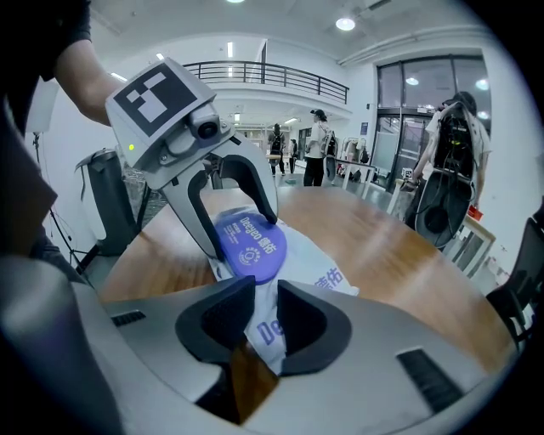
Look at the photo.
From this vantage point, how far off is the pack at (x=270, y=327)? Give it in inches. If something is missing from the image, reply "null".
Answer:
3.8 inches
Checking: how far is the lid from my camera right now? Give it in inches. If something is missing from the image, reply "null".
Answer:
5.5 inches
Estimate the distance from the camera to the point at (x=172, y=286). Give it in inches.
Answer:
4.3 inches
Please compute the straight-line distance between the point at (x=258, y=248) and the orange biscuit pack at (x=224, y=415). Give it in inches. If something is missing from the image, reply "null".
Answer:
null
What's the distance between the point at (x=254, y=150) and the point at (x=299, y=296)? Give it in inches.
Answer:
5.6 inches
